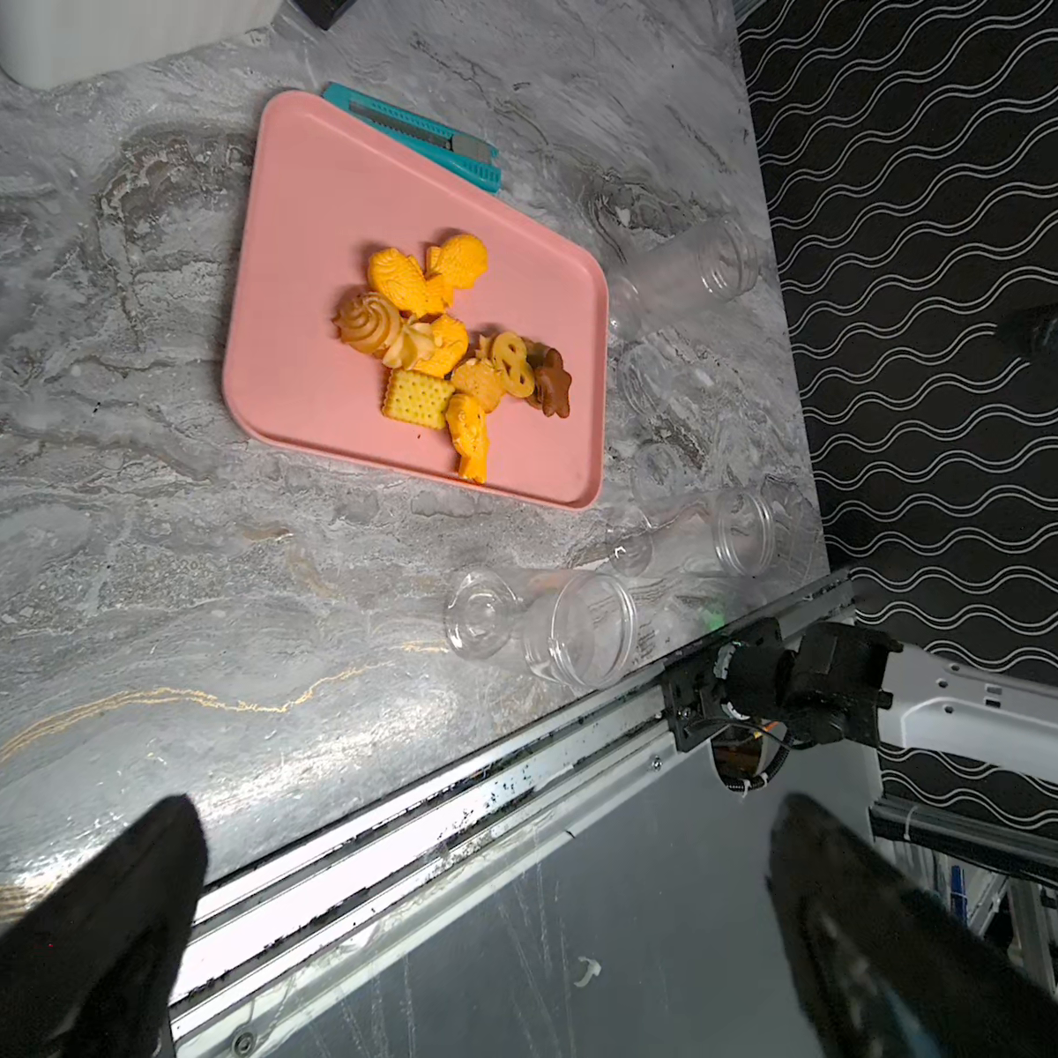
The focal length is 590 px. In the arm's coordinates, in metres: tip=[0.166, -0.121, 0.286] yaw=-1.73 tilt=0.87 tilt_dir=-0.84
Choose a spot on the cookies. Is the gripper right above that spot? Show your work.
Cookies: at (445, 349)
Where the gripper would land: (180, 679)
Offset right in the picture ≈ 0.145 m
Offset up in the picture ≈ 0.200 m
Picture right, in the arm's axes = (cos(yaw), sin(yaw)) = (cos(-1.73), sin(-1.73)) = (-0.159, -0.987)
Picture up, in the arm's axes = (-sin(yaw), cos(yaw)) = (0.987, -0.159)
Move = offset right × picture right + offset up × picture up = 0.145 × (-0.159, -0.987) + 0.200 × (0.987, -0.159) = (0.174, -0.175) m
Goal = tip + move = (0.166, -0.121) + (0.174, -0.175) = (0.340, -0.296) m
Distance to move = √(0.174² + (-0.175)²) = 0.247 m
Lined up (within 0.02 m)? 0.247 ≥ 0.02, so no
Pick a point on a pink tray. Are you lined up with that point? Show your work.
Pink tray: at (300, 230)
Where the gripper would land: (180, 679)
Offset right in the picture ≈ 0.047 m
Offset up in the picture ≈ 0.255 m
Picture right, in the arm's axes = (cos(yaw), sin(yaw)) = (cos(-1.73), sin(-1.73)) = (-0.159, -0.987)
Picture up, in the arm's axes = (-sin(yaw), cos(yaw)) = (0.987, -0.159)
Move = offset right × picture right + offset up × picture up = 0.047 × (-0.159, -0.987) + 0.255 × (0.987, -0.159) = (0.244, -0.087) m
Goal = tip + move = (0.166, -0.121) + (0.244, -0.087) = (0.410, -0.208) m
Distance to move = √(0.244² + (-0.087)²) = 0.259 m
Lined up (within 0.02 m)? 0.259 ≥ 0.02, so no
